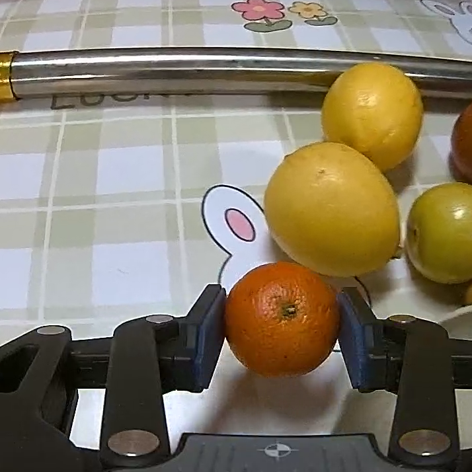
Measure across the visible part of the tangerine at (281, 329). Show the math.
Physical size: about 3.4 cm
Edge pixels: (281, 262), (281, 375)
Size in the image = 375 - 262 = 113 px
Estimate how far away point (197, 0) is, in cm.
38.0
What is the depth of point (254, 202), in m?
0.251
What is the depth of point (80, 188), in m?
0.241
